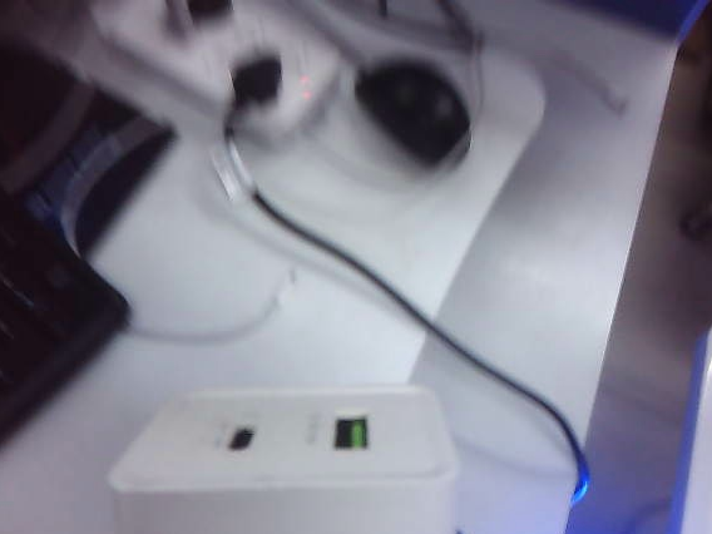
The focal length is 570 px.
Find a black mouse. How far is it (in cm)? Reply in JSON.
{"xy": [409, 97], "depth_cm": 43.6}
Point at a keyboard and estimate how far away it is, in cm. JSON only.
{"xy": [33, 307], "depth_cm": 34.2}
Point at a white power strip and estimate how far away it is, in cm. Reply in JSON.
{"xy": [197, 59], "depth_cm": 44.1}
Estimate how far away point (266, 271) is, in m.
0.409
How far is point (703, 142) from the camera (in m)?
1.751
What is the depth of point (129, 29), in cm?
44.6
